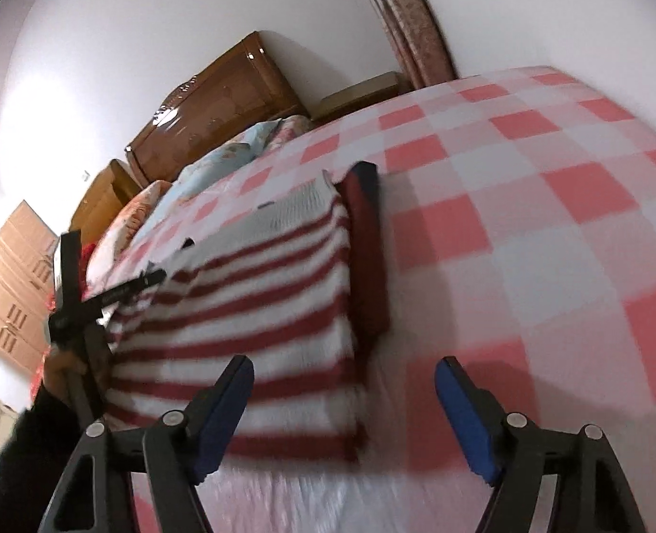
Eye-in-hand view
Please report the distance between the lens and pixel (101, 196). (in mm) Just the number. 2145
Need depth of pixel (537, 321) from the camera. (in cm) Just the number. 10.3
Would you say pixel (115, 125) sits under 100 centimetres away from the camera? no
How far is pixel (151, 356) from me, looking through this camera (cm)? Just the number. 22.8
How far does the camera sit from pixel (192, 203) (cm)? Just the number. 53.9
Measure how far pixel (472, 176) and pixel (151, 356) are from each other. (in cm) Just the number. 30.9
